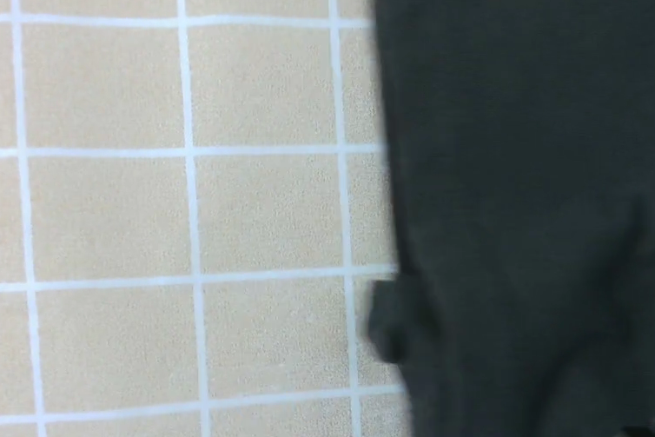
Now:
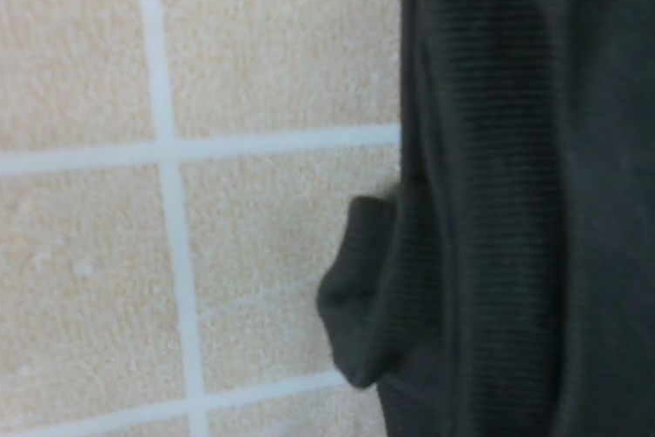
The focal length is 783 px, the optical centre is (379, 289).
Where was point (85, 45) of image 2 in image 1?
[317, 223]
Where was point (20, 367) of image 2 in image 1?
[278, 366]
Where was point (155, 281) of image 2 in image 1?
[338, 326]
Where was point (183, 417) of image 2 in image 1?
[348, 398]
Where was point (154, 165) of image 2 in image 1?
[341, 272]
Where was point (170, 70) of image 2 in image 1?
[349, 233]
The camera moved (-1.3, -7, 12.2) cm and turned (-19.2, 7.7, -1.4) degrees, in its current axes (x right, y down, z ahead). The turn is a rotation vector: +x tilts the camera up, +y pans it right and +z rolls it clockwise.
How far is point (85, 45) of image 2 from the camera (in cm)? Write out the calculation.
Same point in image 1: (317, 223)
Lens distortion: small
Without the rotation = (317, 223) rotated by (19.2, -7.7, 1.4) degrees = (203, -68)
Disparity in x = 203 − 85 = 118 px
Pixels from centre = 203 − 379 = -176 px
Depth = (focal length × move right − pixels from centre × move ahead) ÷ disparity = (783 × (-1.3) − (-176) × 12.2) ÷ 118 = (-1017.9 − (-2147.2)) ÷ 118 = 1129.3 ÷ 118 = 9.6 cm
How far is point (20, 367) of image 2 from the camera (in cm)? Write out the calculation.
Same point in image 1: (278, 366)
Lens distortion: small
Without the rotation = (278, 366) rotated by (19.2, -7.7, 1.4) degrees = (165, 94)
Disparity in y = 94 − 367 = -273 px
Pixels from centre = 94 − 289 = -195 px
Depth = (focal length × move down − pixels from centre × move ahead) ÷ disparity = (783 × (-7) − (-195) × 12.2) ÷ (-273) = (-5481 − (-2379)) ÷ (-273) = -3102 ÷ (-273) = 11.4 cm
